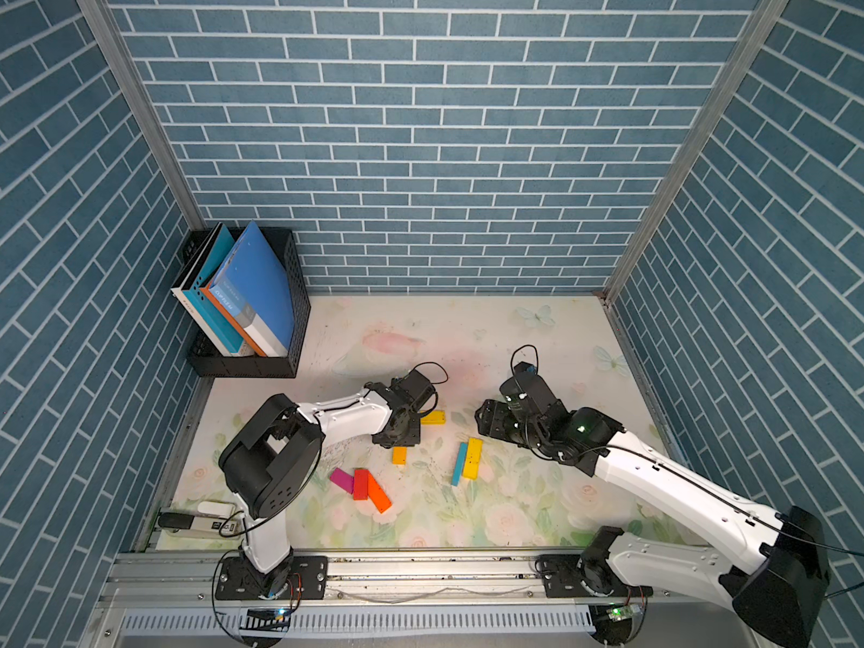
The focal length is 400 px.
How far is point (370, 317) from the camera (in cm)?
118.5
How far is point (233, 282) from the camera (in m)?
0.861
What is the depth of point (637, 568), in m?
0.598
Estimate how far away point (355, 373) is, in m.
1.064
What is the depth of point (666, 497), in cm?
47.4
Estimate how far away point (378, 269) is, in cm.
120.4
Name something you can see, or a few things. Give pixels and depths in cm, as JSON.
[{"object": "red block", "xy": [361, 486], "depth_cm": 84.3}, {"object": "teal long block", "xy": [461, 457], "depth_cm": 87.8}, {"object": "magenta block", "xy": [338, 477], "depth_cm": 87.2}, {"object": "blue book", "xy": [255, 283], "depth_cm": 102.3}, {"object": "orange block", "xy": [377, 495], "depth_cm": 85.1}, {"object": "black mesh file basket", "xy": [205, 356], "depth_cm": 105.3}]
